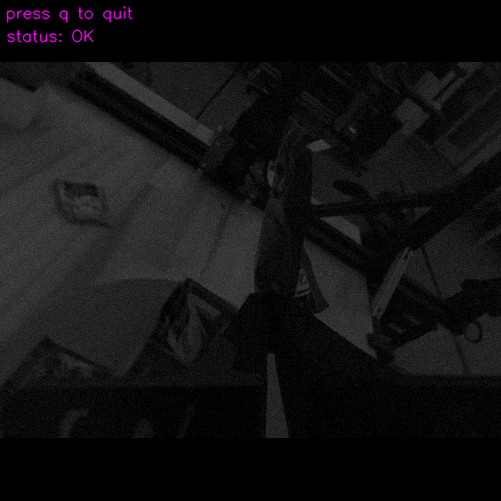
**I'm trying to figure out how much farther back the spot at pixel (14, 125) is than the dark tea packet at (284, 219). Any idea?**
Depth difference is 36 cm.

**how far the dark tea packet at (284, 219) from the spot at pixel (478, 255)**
approx 524 cm

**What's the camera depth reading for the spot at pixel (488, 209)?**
Its depth is about 481 cm.

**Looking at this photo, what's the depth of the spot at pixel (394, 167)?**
The spot at pixel (394, 167) sits about 451 cm away.

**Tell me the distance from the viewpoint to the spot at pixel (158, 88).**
Its depth is about 266 cm.

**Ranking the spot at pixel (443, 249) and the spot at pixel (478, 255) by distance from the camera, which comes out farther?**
The spot at pixel (478, 255), by depth.

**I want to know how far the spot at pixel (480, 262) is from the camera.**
Estimated at 426 cm.

